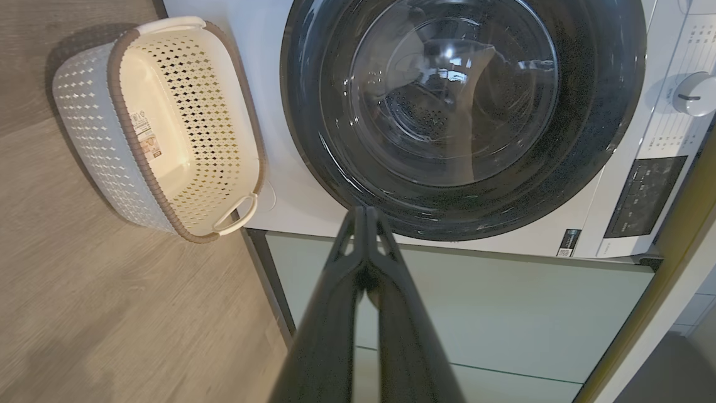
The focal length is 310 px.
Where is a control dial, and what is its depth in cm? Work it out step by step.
Position in the image: (696, 93)
Opposite edges: (692, 116), (707, 72)
Apparent size = √((707 - 692)² + (116 - 72)²) = 46 px
True size ≈ 5.9 cm
Depth = focal length × true size / apparent size = 310 × 5.9 / 46 = 39.8 cm
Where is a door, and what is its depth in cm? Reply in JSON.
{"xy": [461, 92], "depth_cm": 46.1}
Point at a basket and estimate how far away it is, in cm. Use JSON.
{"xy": [153, 123], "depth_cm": 51.0}
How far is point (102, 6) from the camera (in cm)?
43.0
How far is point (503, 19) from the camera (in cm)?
39.6
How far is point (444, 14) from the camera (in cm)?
41.2
